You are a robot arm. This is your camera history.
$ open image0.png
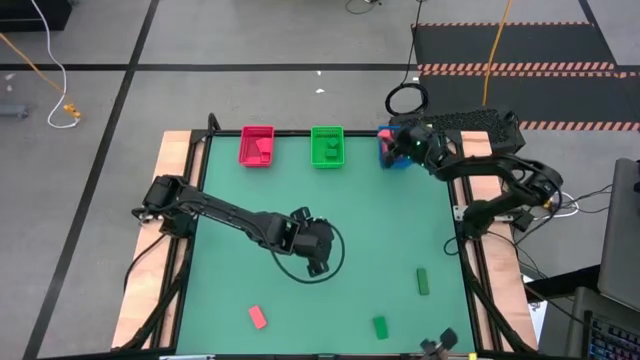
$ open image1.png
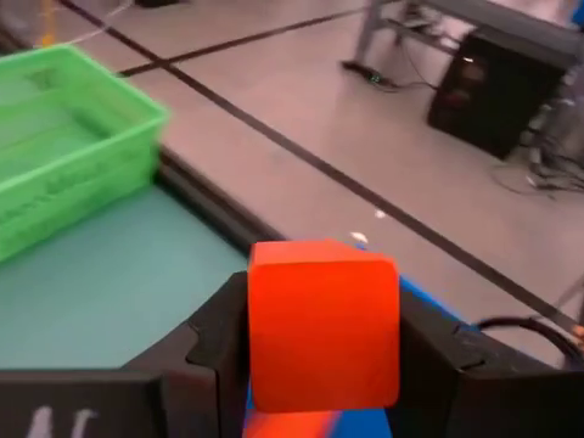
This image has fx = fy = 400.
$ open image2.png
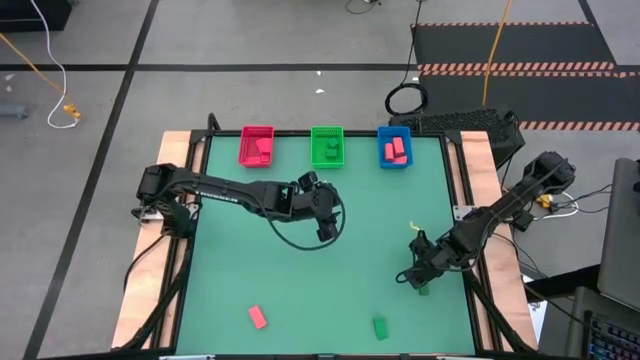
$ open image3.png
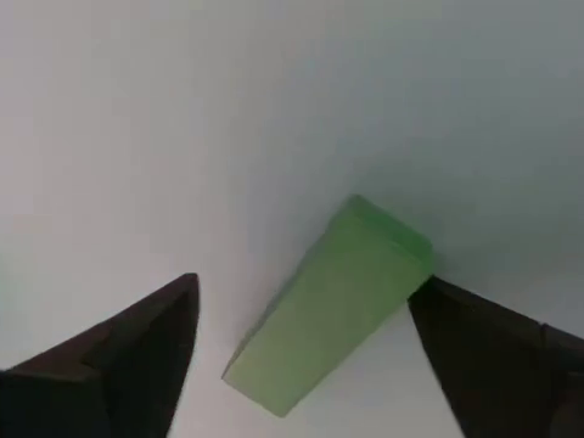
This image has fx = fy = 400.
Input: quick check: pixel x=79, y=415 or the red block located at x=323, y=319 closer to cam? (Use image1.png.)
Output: pixel x=79, y=415
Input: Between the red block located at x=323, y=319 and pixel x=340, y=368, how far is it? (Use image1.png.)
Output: 1.1 centimeters
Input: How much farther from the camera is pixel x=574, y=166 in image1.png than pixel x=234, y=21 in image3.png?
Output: 215.1 centimeters
